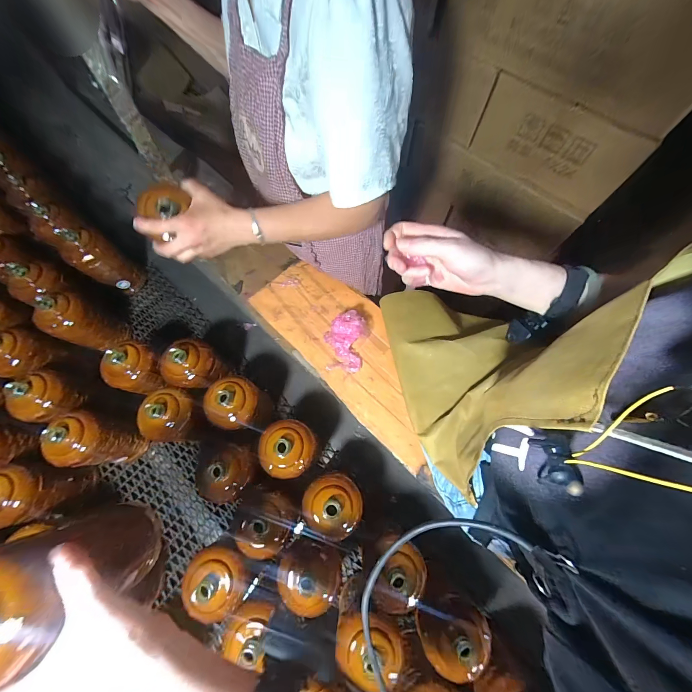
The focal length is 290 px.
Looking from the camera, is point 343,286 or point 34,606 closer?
point 34,606

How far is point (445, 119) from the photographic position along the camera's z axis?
1011mm

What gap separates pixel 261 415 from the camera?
0.637 metres

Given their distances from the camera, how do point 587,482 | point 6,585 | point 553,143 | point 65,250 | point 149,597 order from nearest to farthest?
1. point 587,482
2. point 6,585
3. point 149,597
4. point 65,250
5. point 553,143

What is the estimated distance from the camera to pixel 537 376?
26.2cm

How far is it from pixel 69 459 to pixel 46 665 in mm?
361

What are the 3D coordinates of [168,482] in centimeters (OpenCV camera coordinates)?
(-37.0, 28.5, 60.9)

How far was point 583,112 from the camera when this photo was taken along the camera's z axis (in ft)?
2.395

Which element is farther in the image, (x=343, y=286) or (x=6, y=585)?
(x=343, y=286)

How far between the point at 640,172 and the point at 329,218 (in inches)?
32.28

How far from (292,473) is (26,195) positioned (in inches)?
34.40

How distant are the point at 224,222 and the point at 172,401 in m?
0.311

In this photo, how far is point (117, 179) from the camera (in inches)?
36.71

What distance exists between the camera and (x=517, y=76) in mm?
808

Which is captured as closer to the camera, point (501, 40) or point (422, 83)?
point (501, 40)

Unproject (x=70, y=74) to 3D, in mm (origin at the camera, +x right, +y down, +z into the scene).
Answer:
(-907, -894, 962)

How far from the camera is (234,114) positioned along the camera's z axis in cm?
53.1

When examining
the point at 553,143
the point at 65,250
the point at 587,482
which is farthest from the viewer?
the point at 553,143

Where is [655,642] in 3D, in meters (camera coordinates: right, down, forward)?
(0.132, 0.126, 0.125)

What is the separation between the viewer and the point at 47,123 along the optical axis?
0.875 meters

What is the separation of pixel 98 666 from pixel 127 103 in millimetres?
823

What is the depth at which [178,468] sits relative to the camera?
2.028ft

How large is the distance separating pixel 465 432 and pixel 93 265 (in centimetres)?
82.7
